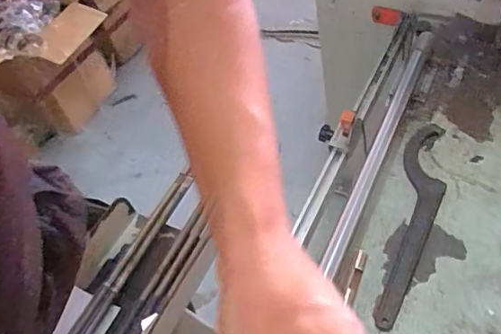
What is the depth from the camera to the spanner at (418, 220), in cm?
72.6
